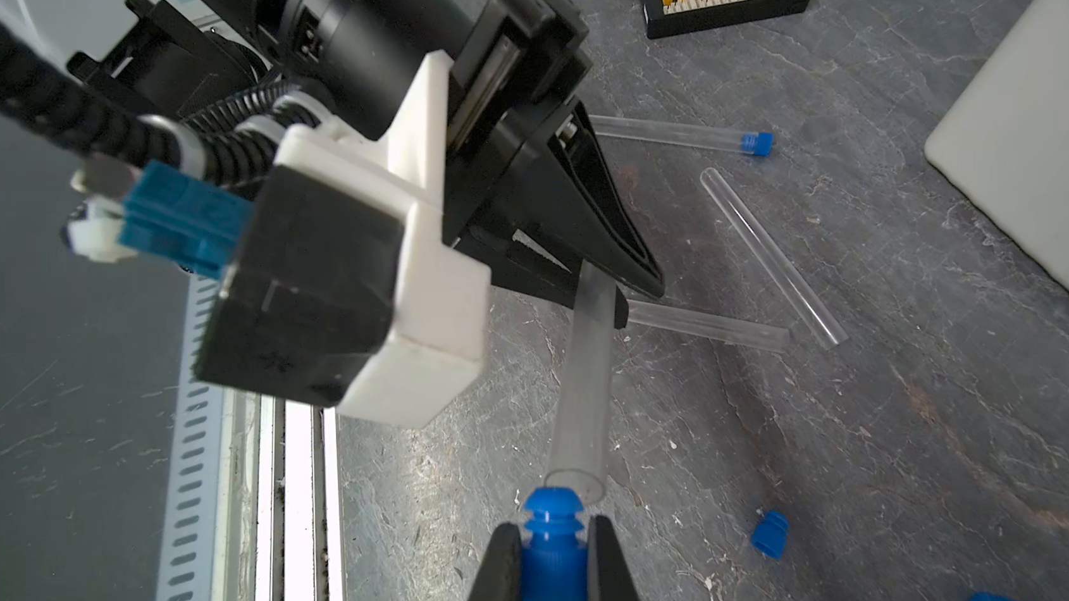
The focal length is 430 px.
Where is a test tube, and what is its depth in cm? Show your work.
Location: (828, 331)
Edges: (702, 172), (838, 344)
Span in pixels = sqrt((838 - 702)^2 + (344 - 172)^2) = 219 px
True span: about 15.1 cm
Depth = focal length * true span / span in pixels = 430 * 15.1 / 219 = 29.6 cm
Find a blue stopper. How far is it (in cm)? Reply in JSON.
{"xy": [554, 555], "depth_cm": 8.8}
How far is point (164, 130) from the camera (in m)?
0.08
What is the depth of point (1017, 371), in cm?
26.0
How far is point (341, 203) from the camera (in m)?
0.08
